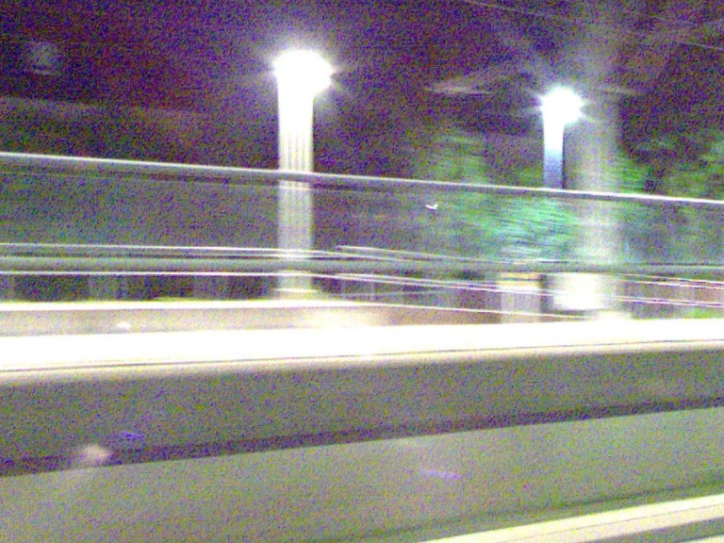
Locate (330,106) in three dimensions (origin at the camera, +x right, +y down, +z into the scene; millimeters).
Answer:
(-1398, -6939, 40581)

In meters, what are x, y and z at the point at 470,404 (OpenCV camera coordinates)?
(0.58, 0.68, 4.98)

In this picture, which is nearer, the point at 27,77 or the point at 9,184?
the point at 9,184

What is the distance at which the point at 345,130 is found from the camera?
118ft

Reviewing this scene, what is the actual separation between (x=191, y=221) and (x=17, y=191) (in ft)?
12.7

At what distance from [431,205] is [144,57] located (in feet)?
37.3

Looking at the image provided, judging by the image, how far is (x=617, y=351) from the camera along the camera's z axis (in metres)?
5.57

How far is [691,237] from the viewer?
99.1 feet

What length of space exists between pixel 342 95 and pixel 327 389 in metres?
36.7

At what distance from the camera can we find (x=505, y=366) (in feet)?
16.8

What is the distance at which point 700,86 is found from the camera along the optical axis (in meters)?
26.7

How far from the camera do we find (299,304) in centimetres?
1429

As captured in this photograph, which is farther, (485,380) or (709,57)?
(709,57)

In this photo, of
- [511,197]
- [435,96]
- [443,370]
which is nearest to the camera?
[443,370]

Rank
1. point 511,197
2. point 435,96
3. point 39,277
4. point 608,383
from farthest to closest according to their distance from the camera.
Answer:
point 511,197, point 435,96, point 39,277, point 608,383

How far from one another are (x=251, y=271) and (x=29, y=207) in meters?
5.08

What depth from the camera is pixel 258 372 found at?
4326 millimetres

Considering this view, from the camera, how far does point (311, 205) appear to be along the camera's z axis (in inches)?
1234

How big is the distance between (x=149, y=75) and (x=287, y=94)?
552 inches

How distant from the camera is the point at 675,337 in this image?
19.1ft

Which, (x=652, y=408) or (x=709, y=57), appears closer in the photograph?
(x=652, y=408)

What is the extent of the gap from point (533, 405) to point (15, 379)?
9.44ft

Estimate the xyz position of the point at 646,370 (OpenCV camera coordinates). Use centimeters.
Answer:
(173, 58, 567)
